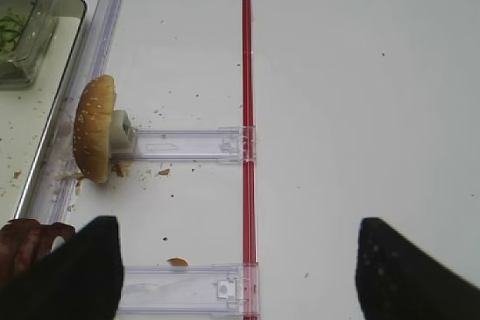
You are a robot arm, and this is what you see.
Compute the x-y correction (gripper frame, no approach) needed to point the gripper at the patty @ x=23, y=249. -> Shift 5.6 inches to the left and 4.1 inches down.
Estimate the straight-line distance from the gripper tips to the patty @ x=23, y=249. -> Something like 8.9 inches.
